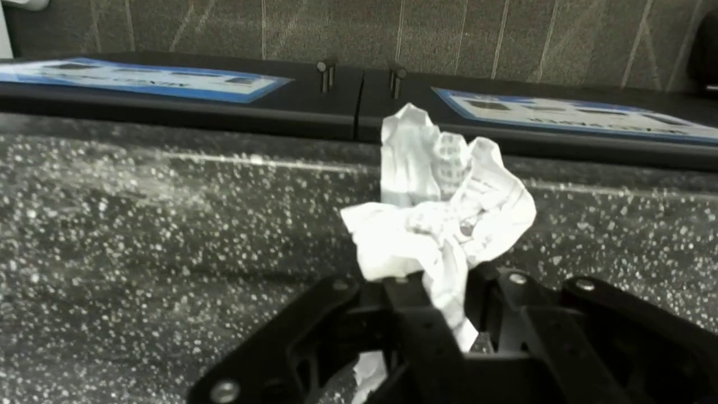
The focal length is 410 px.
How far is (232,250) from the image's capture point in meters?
0.177

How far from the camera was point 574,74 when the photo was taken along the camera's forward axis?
3.095 feet

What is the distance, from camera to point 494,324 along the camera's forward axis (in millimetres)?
123

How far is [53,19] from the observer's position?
946 millimetres

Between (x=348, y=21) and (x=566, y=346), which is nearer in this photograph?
(x=566, y=346)

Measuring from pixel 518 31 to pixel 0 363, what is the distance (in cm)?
100.4

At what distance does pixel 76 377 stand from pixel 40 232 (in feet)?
0.266

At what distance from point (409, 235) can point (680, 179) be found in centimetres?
12.5

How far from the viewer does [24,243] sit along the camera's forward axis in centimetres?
17.9

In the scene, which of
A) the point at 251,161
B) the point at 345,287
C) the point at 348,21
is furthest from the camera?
the point at 348,21

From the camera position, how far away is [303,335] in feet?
0.322

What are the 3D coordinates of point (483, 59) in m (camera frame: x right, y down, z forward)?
(0.279, -0.332, 0.941)

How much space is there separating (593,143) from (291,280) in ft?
0.915

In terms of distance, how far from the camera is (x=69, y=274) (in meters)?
0.185

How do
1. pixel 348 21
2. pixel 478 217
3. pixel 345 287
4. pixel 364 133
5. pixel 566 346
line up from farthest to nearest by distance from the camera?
pixel 348 21, pixel 364 133, pixel 478 217, pixel 345 287, pixel 566 346

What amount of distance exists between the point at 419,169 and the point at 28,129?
0.157 meters

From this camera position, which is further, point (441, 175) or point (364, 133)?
point (364, 133)

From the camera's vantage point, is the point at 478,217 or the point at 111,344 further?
the point at 111,344

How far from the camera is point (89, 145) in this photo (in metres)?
0.163

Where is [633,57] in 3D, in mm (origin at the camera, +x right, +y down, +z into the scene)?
(613, -331, 925)

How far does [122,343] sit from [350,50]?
86.2cm

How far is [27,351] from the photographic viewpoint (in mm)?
202

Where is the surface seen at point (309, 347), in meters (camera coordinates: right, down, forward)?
(-0.012, 0.034, 0.099)
